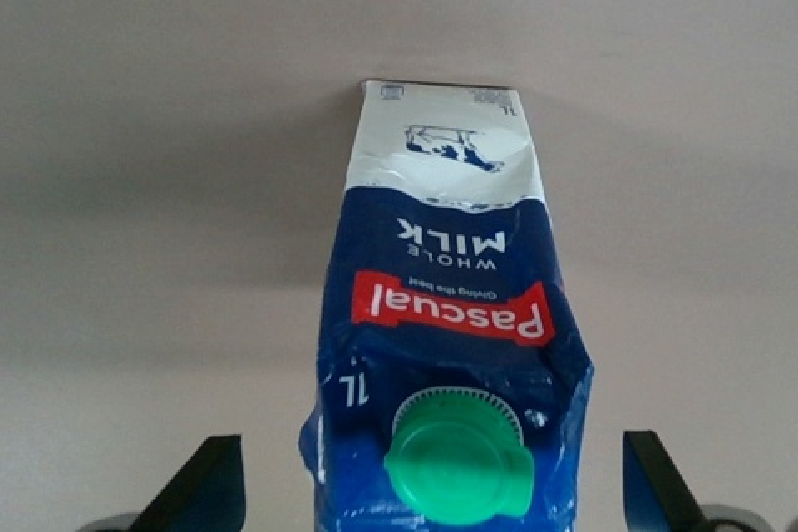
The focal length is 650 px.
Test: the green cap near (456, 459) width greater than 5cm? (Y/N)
N
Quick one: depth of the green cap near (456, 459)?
14.2cm
